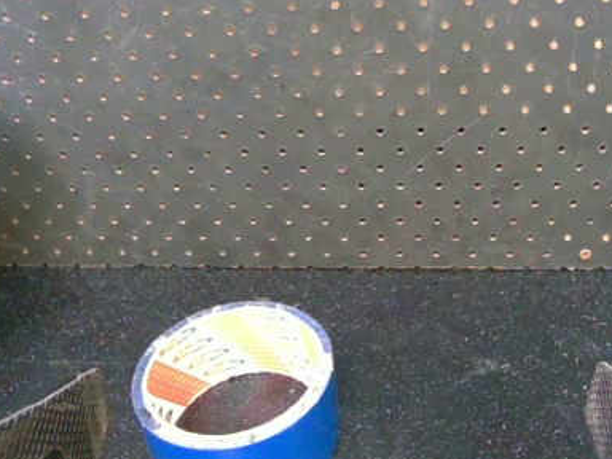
Q1. The gripper tips — how far from the pegboard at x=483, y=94?
A) 25.3 centimetres
B) 10.3 centimetres
C) 16.1 centimetres
D) 39.7 centimetres
A1. A

Q2. left/right distance from the fingertips to the tape roll
A) right: 6.7 centimetres
B) left: 6.7 centimetres
A2. B

Q3. Is moving up or moving down in the wrist cam view what aims the gripper at the tape roll?
A) up
B) down
A3. B

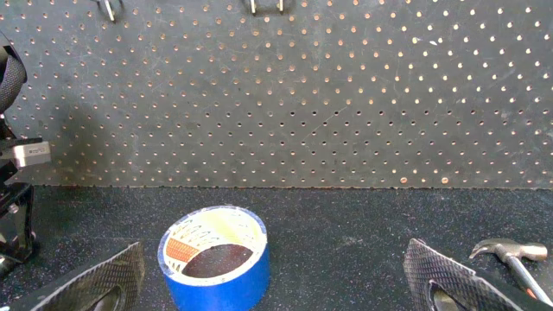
Q4. The gripper tips — how far from the hammer?
A) 27.4 centimetres
B) 86.4 centimetres
C) 58.9 centimetres
D) 40.2 centimetres
A4. A

Q5. left/right distance from the fingertips to the pegboard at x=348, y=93
A) right: 7.7 centimetres
B) left: 7.7 centimetres
A5. A

Q6. Is moving up or moving down in the wrist cam view what aims the gripper at the tape roll?
A) down
B) up
A6. A

